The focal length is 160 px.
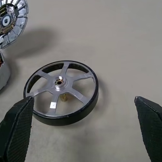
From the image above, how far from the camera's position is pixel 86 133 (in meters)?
0.150

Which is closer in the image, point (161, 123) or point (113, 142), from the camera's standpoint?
point (161, 123)

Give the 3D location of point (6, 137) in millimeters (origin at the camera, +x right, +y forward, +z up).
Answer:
(-31, 65, -24)

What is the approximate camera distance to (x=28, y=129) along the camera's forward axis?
0.298ft

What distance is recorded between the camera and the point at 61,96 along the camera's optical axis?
16.9 centimetres

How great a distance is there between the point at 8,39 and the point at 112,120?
0.563 feet

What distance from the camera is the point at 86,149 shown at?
14.0 centimetres

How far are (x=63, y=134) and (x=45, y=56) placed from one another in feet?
0.418

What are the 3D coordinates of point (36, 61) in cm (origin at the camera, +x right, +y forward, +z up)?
(-6.5, 23.0, 2.9)

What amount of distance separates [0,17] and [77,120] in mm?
188

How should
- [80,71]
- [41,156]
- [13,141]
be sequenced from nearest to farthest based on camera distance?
1. [13,141]
2. [41,156]
3. [80,71]

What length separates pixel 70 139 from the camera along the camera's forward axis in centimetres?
14.8

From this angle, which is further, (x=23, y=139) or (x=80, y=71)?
(x=80, y=71)

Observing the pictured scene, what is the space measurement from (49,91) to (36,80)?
0.099ft

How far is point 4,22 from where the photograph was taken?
0.221m

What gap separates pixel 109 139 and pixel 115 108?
0.033 m

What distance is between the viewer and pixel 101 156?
0.135 meters

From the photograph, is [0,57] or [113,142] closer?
[113,142]

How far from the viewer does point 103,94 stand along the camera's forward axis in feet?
0.575

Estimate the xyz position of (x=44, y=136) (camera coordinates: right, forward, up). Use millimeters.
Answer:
(-35, 152, -53)

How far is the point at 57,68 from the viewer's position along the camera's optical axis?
0.189 meters

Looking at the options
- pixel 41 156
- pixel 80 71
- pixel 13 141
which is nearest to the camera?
pixel 13 141
